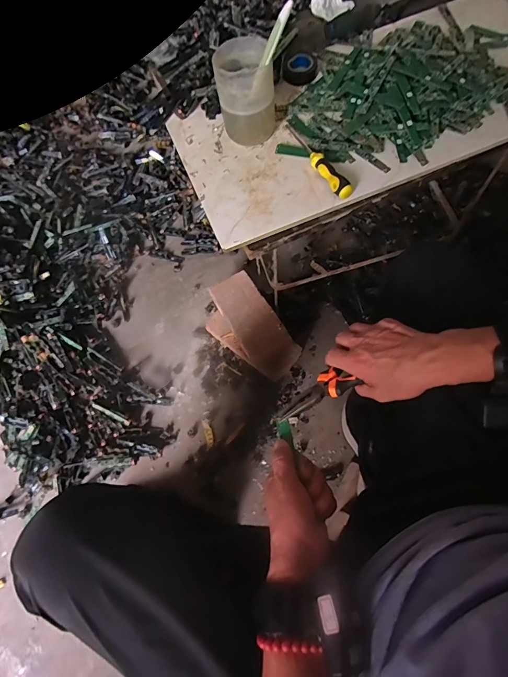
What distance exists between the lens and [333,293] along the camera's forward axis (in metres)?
0.904

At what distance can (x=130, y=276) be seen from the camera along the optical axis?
0.965 m

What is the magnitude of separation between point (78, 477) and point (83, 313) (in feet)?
1.245

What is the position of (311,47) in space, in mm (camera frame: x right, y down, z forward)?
(92, -464, 593)

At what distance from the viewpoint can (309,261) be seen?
945mm

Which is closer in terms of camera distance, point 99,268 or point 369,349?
point 369,349

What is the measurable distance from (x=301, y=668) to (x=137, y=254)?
0.905 m

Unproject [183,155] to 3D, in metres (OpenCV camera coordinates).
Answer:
(-0.102, -0.266, 0.540)

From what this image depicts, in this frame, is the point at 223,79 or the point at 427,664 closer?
the point at 427,664

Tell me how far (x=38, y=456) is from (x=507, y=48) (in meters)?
1.090

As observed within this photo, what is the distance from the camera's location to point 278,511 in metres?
0.356

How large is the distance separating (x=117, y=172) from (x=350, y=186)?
0.814 m

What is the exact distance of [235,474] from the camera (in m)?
0.788

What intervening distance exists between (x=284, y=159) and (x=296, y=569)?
19.38 inches

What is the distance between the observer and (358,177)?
0.496 metres

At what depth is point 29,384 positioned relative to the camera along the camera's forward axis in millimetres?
849

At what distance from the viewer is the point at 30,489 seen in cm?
78.1

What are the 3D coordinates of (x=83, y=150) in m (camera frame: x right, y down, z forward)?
(-0.502, -0.555, 1.094)

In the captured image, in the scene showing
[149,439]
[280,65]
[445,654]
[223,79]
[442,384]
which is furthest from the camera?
[149,439]

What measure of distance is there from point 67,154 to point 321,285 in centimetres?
83.9

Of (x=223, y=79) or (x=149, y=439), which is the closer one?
(x=223, y=79)

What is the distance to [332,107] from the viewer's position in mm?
535

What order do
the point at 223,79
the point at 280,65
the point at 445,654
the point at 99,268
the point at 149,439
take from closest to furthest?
1. the point at 445,654
2. the point at 223,79
3. the point at 280,65
4. the point at 149,439
5. the point at 99,268
